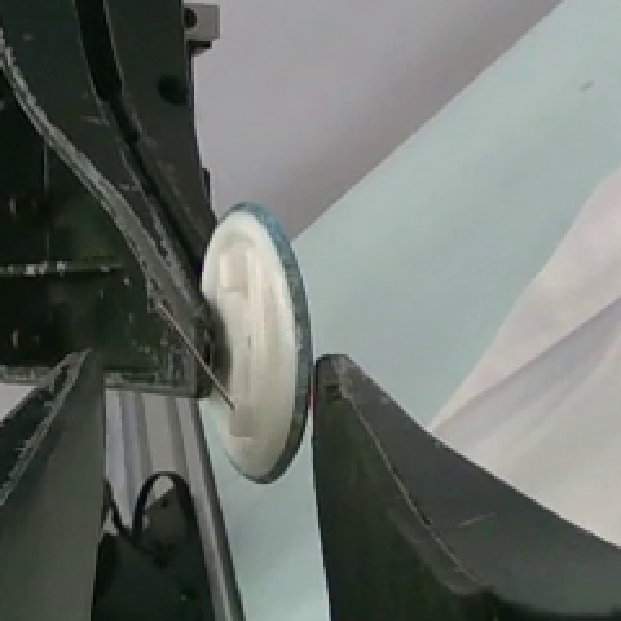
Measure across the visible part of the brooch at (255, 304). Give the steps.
Actual span: about 4.2 cm
Opposite edges: (247, 205), (270, 481)
Span in the image = sqrt((270 - 247)^2 + (481 - 205)^2) = 277 px
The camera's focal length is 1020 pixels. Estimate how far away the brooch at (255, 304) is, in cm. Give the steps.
Depth = focal length * actual span / span in the image = 1020 * 4.2 / 277 = 15.5 cm
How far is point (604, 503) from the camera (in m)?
0.404
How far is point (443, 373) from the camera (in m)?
0.535
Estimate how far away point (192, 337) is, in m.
0.167
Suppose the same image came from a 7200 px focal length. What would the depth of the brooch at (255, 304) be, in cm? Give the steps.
Depth = focal length * actual span / span in the image = 7200 * 4.2 / 277 = 109.2 cm
